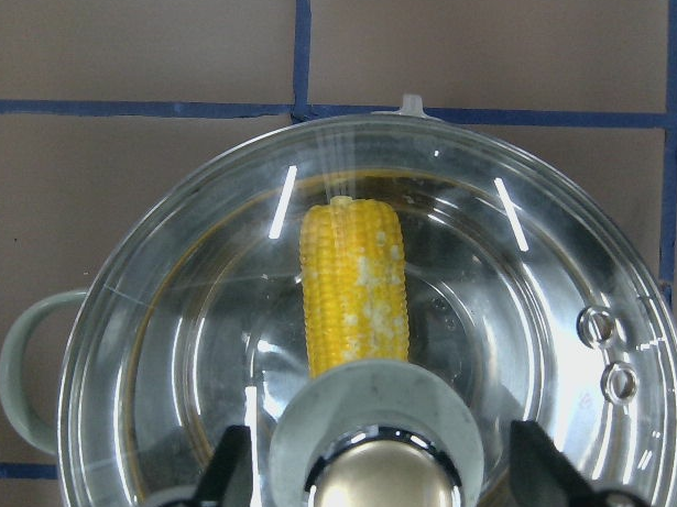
- Guess how far the spot at <491, 43> is from the lens.
- 0.327 m.
- Work out how far the spot at <126, 311> is from the spot at <284, 182>.
- 0.083 m.
- Distance from the spot at <408, 108> to the spot at <219, 356>?
- 0.160 m.
- What's the camera depth reading for the spot at <219, 356>?
- 0.273 m.
- Checking: how far is the spot at <408, 108> from my camera right now?
- 0.232 m.
